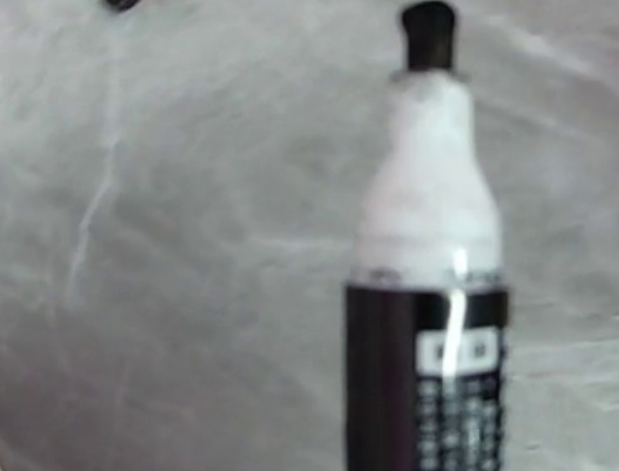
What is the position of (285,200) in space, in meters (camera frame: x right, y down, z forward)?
(-0.007, -0.011, 0.213)

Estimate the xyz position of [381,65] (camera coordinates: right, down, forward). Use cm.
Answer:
(2.3, -5.7, 22.9)

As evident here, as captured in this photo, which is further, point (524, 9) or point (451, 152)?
point (524, 9)

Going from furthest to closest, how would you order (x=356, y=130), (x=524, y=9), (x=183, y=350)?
(x=524, y=9) → (x=356, y=130) → (x=183, y=350)

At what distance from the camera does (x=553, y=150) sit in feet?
0.750

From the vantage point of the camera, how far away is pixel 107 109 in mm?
214

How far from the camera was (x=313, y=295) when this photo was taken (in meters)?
0.206

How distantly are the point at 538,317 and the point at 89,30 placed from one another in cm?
17.6

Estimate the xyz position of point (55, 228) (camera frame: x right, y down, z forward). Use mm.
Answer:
(-78, -2, 202)

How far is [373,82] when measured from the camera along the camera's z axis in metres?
0.227

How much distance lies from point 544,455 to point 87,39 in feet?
0.658

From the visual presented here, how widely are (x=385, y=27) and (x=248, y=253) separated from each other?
92 millimetres

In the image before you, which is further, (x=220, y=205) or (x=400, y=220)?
(x=220, y=205)

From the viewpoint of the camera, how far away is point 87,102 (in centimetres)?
21.4

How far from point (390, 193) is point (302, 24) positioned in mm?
181

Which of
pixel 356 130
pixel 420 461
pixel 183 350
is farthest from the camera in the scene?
pixel 356 130

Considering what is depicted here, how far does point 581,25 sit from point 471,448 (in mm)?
230

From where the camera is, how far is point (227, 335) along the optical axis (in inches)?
7.90

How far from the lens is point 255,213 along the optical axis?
0.691 ft

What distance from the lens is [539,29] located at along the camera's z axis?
0.242 m

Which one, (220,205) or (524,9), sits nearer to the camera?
(220,205)

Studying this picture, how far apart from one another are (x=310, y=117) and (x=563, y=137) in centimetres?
8.8

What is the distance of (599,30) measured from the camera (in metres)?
0.246
